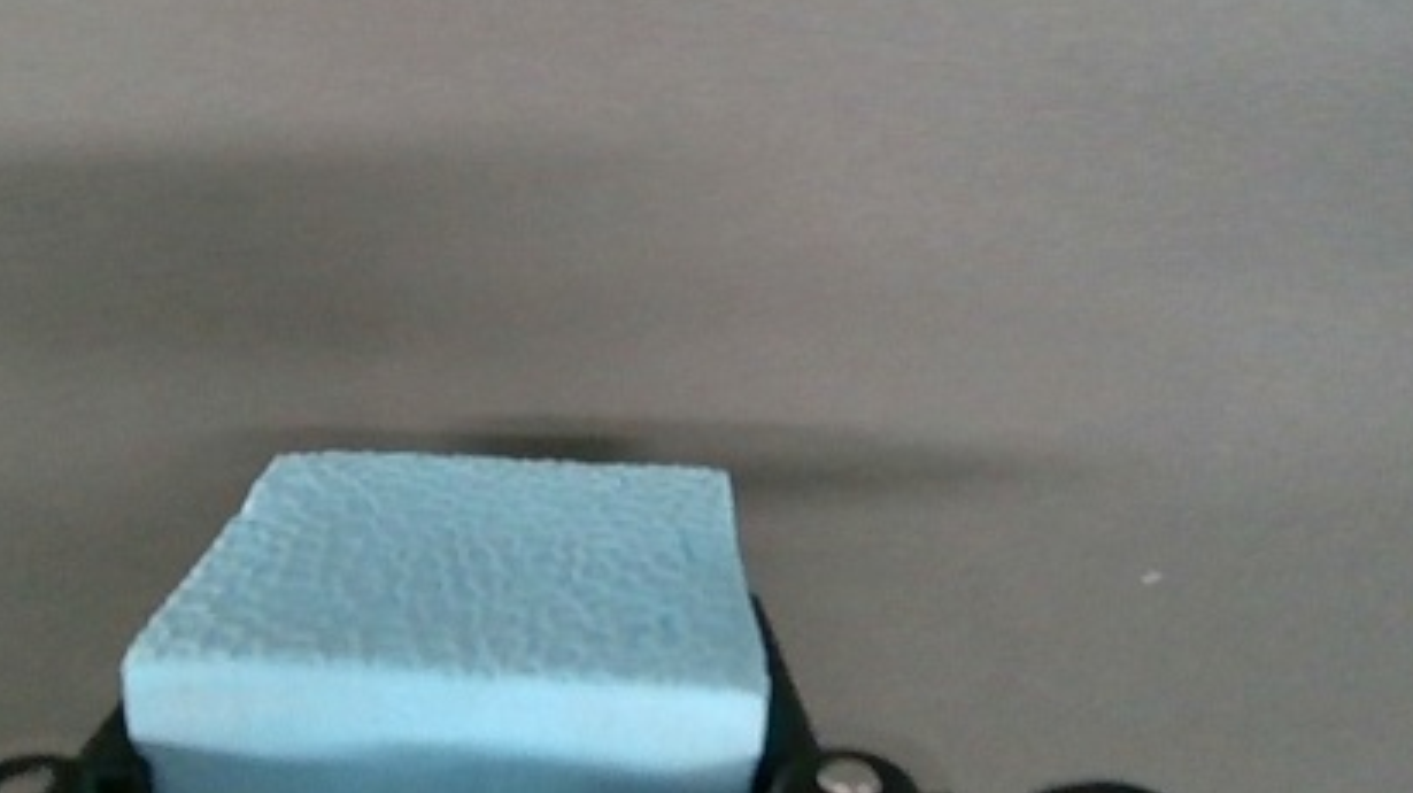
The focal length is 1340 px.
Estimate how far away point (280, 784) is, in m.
0.123
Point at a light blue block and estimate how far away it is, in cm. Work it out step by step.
Position in the image: (446, 701)
Edge pixels: (139, 743), (759, 743)
Apparent span = 759 - 139 = 620 px
Actual span: about 5.7 cm
Distance = focal length * actual span / apparent span = 1340 * 5.7 / 620 = 12.3 cm
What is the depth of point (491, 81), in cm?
19.3
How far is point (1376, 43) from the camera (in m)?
0.189
